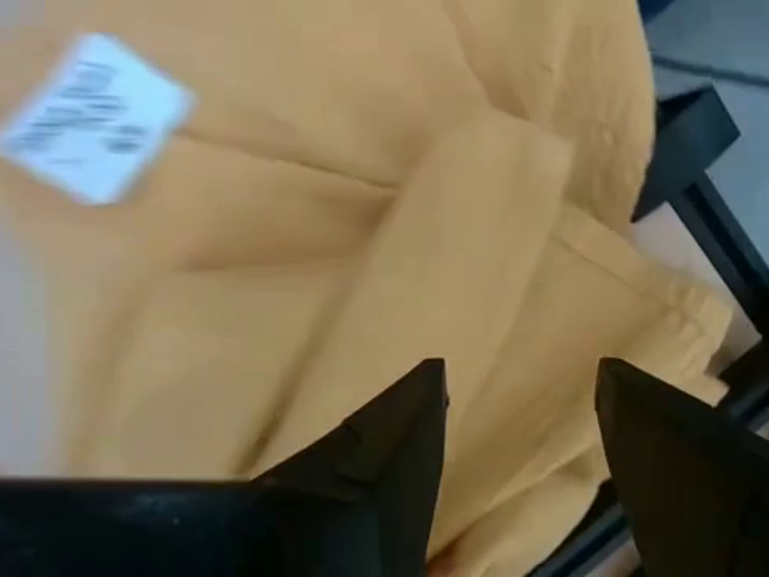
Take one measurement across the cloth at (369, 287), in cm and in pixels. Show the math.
Real size: about 23.6 cm
Edge pixels: (45, 287), (702, 287)
Size in pixels = 702 - 45 = 657 px
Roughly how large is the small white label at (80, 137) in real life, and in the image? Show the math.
Real size: about 5.1 cm
Edge pixels: (47, 181), (141, 59)
Size in pixels = sqrt((141 - 47)^2 + (181 - 59)^2) = 154 px
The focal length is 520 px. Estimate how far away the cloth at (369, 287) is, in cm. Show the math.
Depth = focal length * real size / size in pixels = 520 * 23.6 / 657 = 18.7 cm
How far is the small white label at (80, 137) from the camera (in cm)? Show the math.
Depth = focal length * real size / size in pixels = 520 * 5.1 / 154 = 17.2 cm
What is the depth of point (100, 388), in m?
0.190
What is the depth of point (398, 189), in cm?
18.5
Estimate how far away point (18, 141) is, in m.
0.164
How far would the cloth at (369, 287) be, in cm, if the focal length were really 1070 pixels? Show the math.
Depth = focal length * real size / size in pixels = 1070 * 23.6 / 657 = 38.4 cm
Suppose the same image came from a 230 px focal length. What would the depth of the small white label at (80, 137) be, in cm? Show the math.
Depth = focal length * real size / size in pixels = 230 * 5.1 / 154 = 7.6 cm
